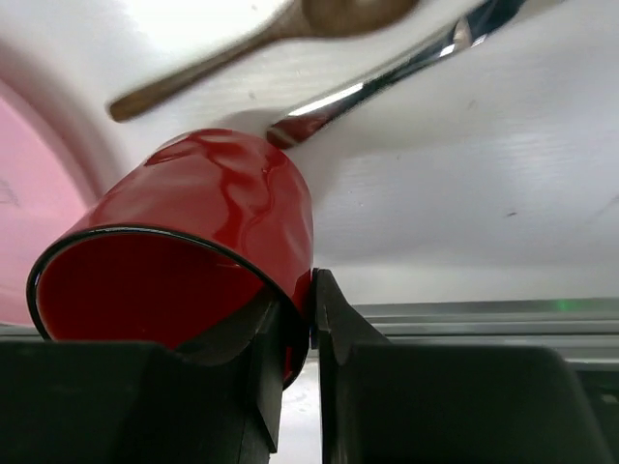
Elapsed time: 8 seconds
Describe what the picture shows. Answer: A dark gripper pinches the dark rim of a red cup above a white surface, with a brown spoon, a shiny metal utensil and part of a pink dish nearby.
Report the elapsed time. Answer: 8 seconds
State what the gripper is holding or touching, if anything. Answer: The gripper is holding a red cup by its rim.
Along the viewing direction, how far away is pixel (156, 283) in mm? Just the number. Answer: 163
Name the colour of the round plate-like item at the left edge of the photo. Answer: It is pink.
